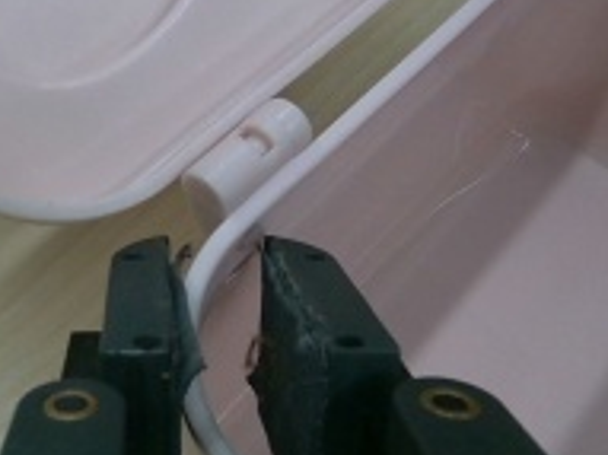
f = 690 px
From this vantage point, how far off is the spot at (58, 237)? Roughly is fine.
The camera is 0.23 m from the spot at (58, 237).
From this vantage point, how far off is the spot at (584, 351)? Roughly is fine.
The camera is 0.24 m from the spot at (584, 351).
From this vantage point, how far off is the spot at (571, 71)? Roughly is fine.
The camera is 0.26 m from the spot at (571, 71).
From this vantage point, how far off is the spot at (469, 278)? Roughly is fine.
The camera is 0.25 m from the spot at (469, 278).
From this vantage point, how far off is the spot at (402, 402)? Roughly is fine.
The camera is 0.07 m from the spot at (402, 402).
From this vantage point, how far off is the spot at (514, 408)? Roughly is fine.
The camera is 0.23 m from the spot at (514, 408).
